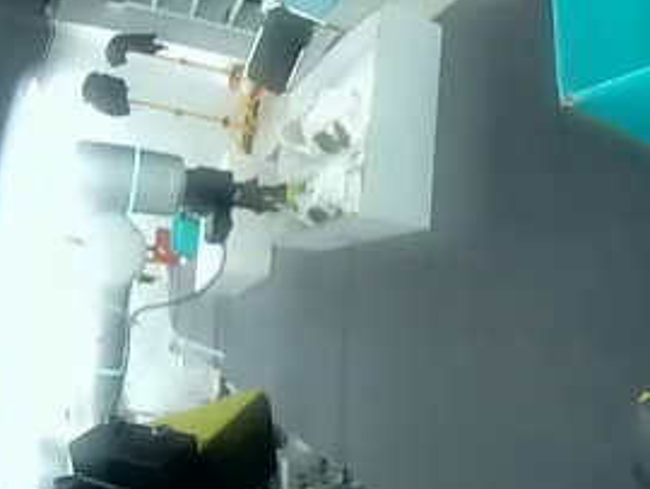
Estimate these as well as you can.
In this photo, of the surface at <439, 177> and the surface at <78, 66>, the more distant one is the surface at <78, 66>.
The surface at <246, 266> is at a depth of 1.28 metres.
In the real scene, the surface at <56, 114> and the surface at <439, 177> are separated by 4.73 metres, point to point.
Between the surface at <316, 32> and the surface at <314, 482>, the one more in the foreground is the surface at <316, 32>.
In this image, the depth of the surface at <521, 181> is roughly 0.47 metres.
